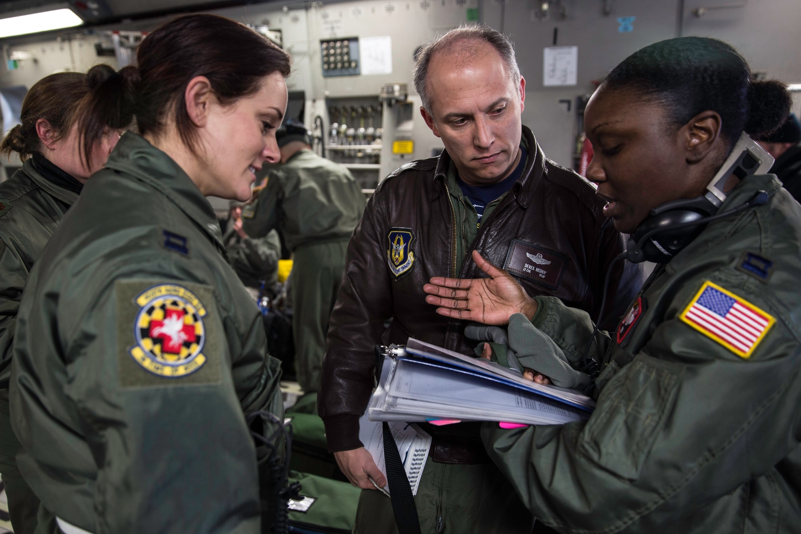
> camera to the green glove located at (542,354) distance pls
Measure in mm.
704 millimeters
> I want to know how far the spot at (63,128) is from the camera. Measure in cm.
96.6 centimeters
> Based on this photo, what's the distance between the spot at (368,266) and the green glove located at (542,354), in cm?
33.6 centimeters
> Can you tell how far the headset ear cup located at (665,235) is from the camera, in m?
0.630 meters
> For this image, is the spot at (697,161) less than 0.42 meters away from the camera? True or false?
false
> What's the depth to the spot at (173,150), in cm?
60.3 centimeters
